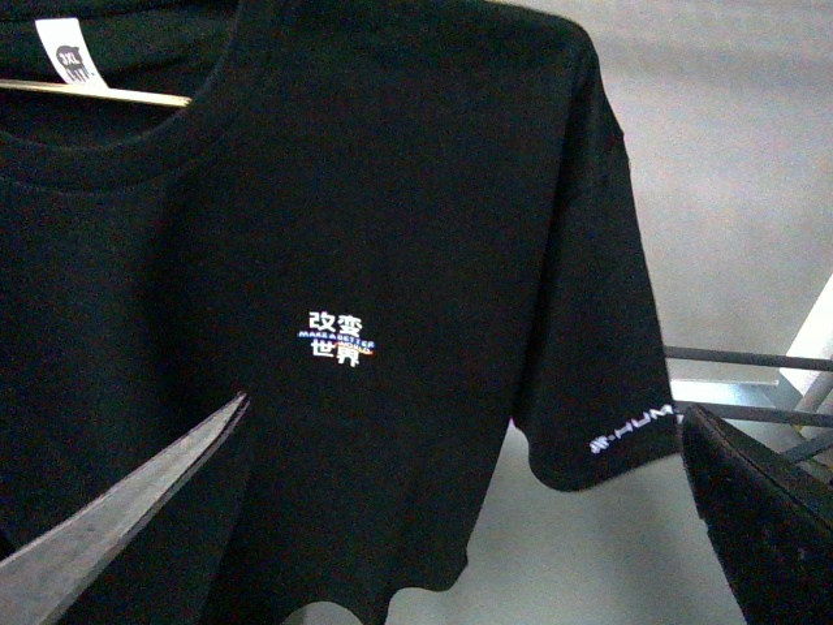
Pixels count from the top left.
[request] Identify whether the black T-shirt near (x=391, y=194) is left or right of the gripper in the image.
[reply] left
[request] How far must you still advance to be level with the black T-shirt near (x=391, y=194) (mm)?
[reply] 186
